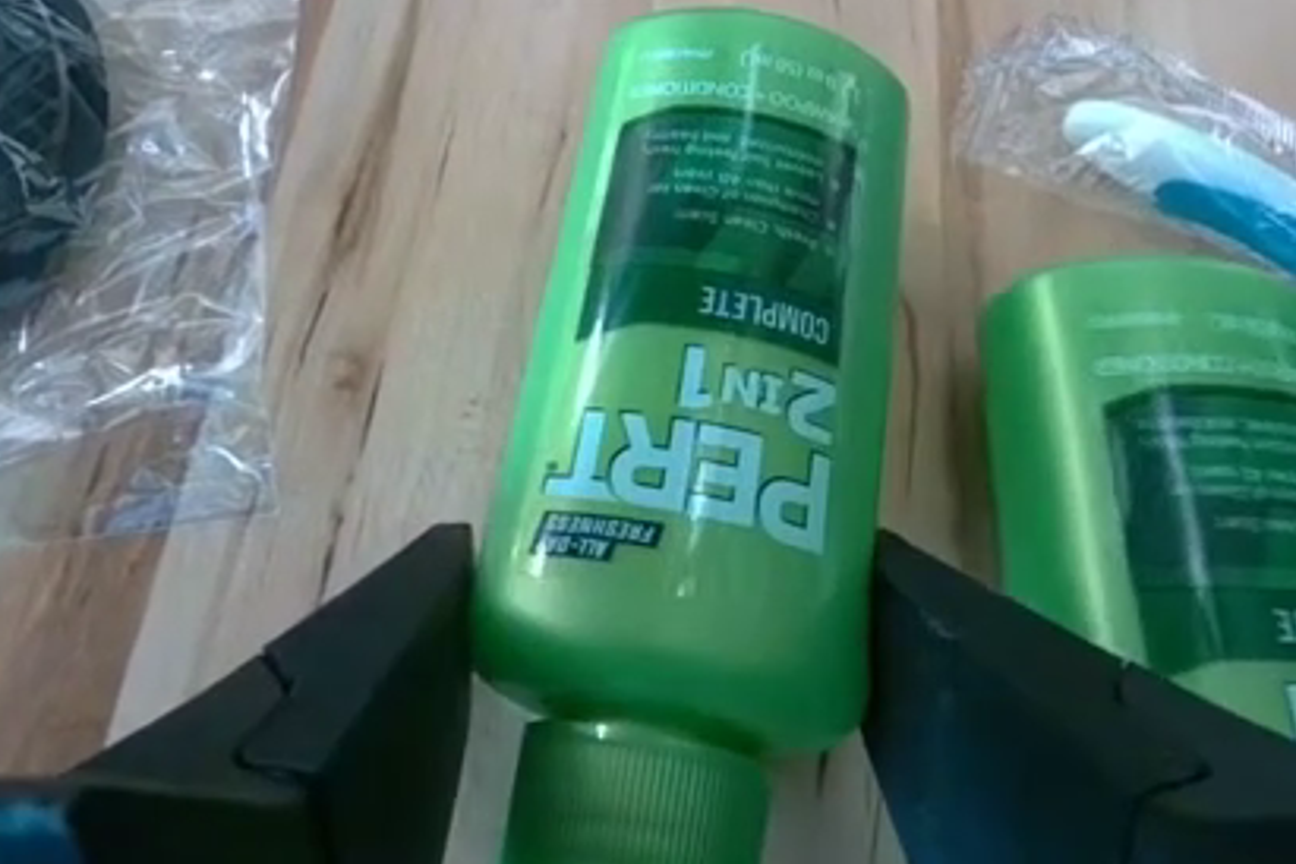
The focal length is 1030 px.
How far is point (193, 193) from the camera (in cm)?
12.5
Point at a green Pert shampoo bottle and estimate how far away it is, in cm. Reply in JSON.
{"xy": [688, 490], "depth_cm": 9.4}
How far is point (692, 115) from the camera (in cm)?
11.0
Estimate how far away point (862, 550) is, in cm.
9.7
